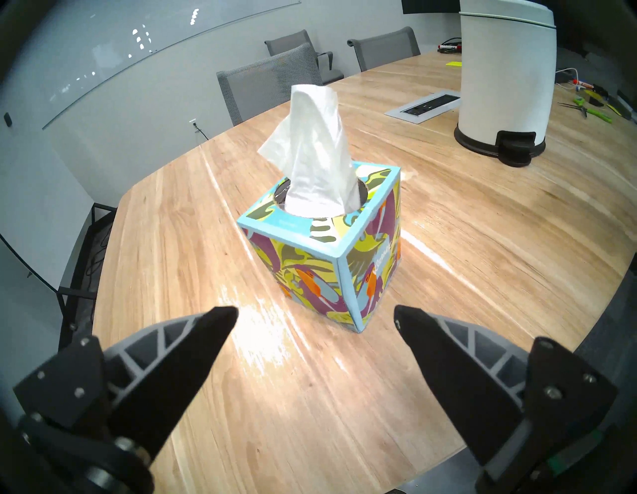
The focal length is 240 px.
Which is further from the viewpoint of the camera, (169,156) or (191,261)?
(169,156)

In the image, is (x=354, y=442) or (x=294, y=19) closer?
(x=354, y=442)

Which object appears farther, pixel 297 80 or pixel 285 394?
pixel 297 80

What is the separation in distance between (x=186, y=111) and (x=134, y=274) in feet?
7.774

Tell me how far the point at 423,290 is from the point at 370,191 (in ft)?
0.458

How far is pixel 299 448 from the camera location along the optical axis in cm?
19.2

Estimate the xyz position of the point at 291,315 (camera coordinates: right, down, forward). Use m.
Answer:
(-0.030, 0.084, 0.285)

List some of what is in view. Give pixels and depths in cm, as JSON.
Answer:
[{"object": "white tissue", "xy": [315, 155], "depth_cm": 17.4}, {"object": "leaf-print tissue box", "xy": [321, 269], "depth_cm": 18.3}]

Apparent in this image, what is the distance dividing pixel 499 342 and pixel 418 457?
0.175m

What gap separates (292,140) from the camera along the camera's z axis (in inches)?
7.08

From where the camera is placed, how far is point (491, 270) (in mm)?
258

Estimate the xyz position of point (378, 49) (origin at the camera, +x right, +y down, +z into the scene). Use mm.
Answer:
(302, -962, 1063)

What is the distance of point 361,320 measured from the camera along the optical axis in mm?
237

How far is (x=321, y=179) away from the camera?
18.2 cm

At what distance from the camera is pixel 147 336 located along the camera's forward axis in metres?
0.071

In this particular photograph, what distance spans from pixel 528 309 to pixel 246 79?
4.108 ft

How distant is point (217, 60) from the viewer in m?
2.004

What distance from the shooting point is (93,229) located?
7.448 ft
